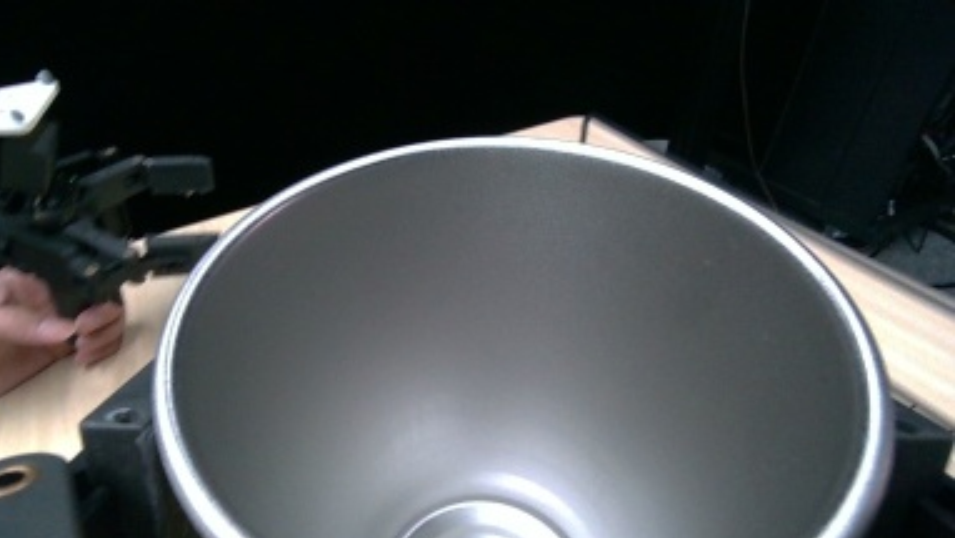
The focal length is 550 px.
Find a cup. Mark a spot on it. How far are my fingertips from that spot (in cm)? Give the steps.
Where the fingertips would meet: at (467, 331), depth ≈ 11.2 cm
Cup: at (521, 364), depth ≈ 10.1 cm
Forward = object depth - fingertip depth = 10.1 - 11.2 = -1.1 cm
Right of the fingertips ≈ 0.9 cm
Down from the fingertips ≈ 0.5 cm
Straight-line distance = sqrt(forward^2 + right^2 + down^2) = sqrt((-1.1)^2 + 0.9^2 + 0.5^2) = 1.5 cm
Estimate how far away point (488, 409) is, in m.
0.107
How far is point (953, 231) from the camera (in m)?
1.417
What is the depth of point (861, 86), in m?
1.242
